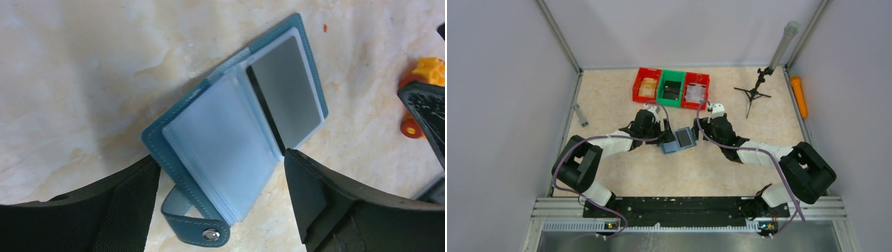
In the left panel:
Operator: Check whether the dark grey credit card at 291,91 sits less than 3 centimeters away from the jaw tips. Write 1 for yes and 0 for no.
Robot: 0
